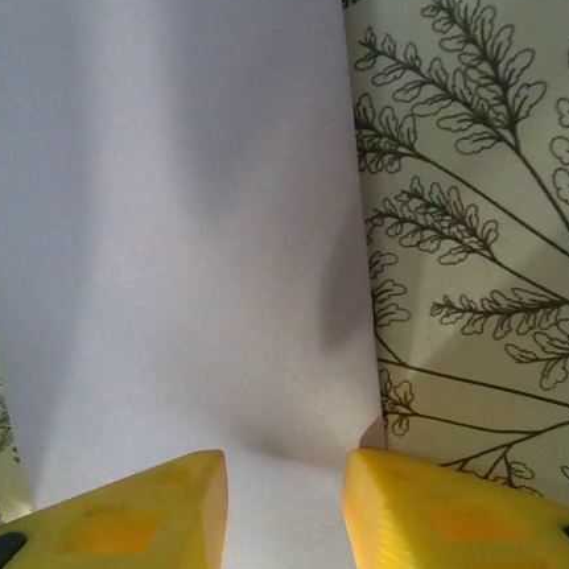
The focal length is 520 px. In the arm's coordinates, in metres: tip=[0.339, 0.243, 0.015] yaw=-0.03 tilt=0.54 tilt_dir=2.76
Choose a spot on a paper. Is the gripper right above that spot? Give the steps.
Paper: pixel (148, 119)
Where the gripper would land: (300, 464)
Gap right in the picture ≈ -0.029 m
Gap up in the picture ≈ 0.062 m
Picture right, in the arm's axes = (cos(yaw), sin(yaw)) = (cos(-0.03), sin(-0.03)) = (1.000, -0.030)
Picture up, in the arm's axes = (-sin(yaw), cos(yaw)) = (0.030, 1.000)
Move = gap right · picture right + gap up · picture up = -0.029 · (1.000, -0.030) + 0.062 · (0.030, 1.000) = (-0.027, 0.063) m
New position = tip + move = (0.339, 0.243) + (-0.027, 0.063) = (0.312, 0.306) m
Distance to move = √((-0.027)² + 0.063²) = 0.069 m
Lined up (within 0.02 m)? 0.069 ≥ 0.02, so no
